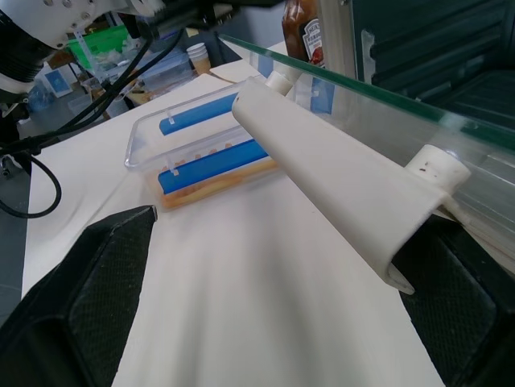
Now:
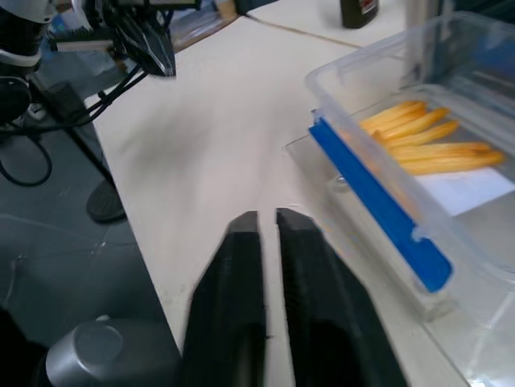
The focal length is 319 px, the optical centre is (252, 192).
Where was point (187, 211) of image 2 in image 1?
hidden
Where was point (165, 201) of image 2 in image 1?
hidden
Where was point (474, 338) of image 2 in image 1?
out of view
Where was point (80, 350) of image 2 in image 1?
out of view
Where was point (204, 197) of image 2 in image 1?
hidden
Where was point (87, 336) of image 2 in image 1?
out of view
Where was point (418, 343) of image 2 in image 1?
out of view
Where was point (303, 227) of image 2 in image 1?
on the gripper
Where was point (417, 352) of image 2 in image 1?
out of view
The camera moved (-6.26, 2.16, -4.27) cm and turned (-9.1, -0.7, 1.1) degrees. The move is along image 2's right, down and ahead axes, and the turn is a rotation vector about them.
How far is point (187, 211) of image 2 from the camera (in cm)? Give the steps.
Same point in image 1: hidden, so can't triangulate
Depth by eye: about 33.2 cm
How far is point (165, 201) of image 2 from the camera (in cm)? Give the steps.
Same point in image 1: hidden, so can't triangulate
Depth by eye: about 35.2 cm
